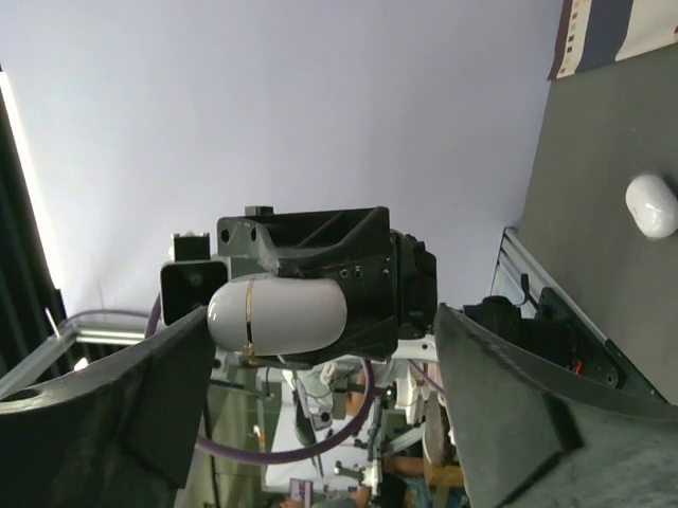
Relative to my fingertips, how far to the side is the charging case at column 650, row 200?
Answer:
0.291 m to the right
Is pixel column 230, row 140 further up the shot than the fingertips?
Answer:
yes
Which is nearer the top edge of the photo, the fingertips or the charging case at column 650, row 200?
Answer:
the charging case at column 650, row 200
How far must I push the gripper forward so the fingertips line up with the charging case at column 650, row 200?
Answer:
~0.201 m
